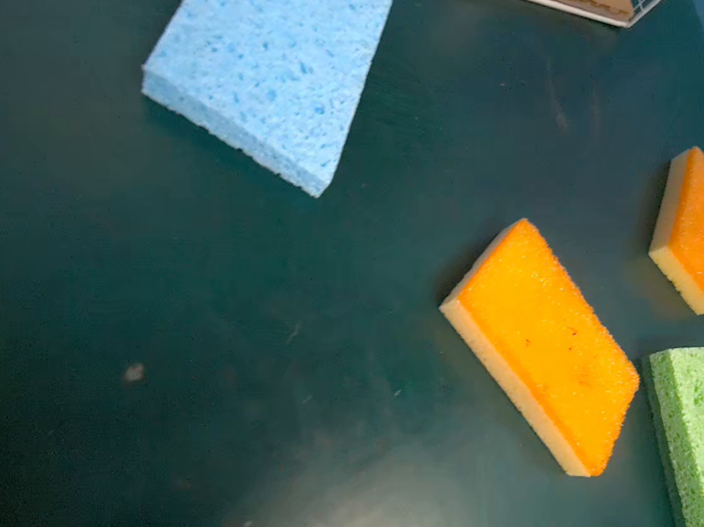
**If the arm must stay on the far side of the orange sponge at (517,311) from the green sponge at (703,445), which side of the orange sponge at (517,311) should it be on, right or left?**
left

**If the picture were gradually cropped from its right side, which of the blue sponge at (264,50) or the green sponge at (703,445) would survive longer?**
the blue sponge

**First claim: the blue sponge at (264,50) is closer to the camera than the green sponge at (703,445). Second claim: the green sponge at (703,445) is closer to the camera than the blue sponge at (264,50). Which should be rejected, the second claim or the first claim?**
the second claim

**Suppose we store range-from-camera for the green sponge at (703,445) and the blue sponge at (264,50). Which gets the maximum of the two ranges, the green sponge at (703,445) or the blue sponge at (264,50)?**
the green sponge

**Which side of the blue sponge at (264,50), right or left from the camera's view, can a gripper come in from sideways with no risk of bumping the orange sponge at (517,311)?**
left

